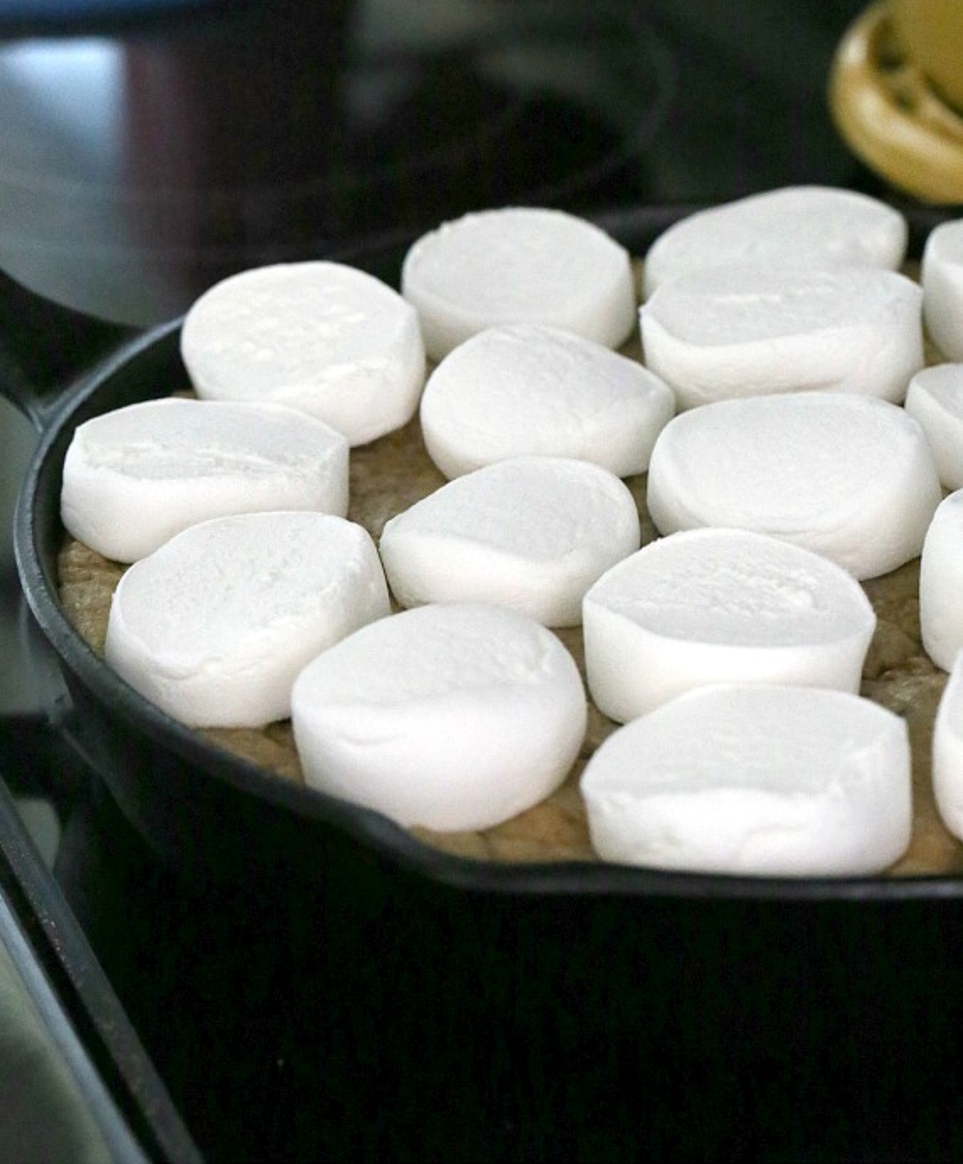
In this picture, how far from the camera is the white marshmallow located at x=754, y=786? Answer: 30.3 centimeters
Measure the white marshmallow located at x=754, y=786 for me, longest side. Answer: 3.7 centimeters
